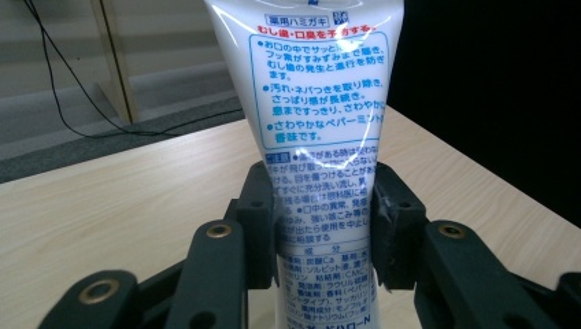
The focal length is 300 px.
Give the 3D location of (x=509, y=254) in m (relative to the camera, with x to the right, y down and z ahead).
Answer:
(0.266, 0.109, 0.355)

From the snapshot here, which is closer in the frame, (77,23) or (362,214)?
(362,214)

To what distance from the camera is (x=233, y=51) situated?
0.082 m

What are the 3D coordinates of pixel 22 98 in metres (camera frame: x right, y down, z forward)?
(-1.024, -0.253, 1.131)

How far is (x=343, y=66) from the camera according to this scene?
3.24 inches

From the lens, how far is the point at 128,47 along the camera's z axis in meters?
1.218

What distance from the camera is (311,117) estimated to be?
8.3 centimetres

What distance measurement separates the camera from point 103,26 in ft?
3.639

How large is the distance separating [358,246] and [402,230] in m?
0.015

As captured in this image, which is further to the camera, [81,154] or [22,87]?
[81,154]

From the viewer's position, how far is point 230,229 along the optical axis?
71mm

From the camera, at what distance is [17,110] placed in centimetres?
114.6

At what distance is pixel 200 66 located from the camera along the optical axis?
1.645 m

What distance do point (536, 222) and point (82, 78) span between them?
144.9 cm

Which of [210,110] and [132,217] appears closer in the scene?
[132,217]

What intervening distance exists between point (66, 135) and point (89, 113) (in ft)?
0.438

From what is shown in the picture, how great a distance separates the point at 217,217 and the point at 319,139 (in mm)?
275
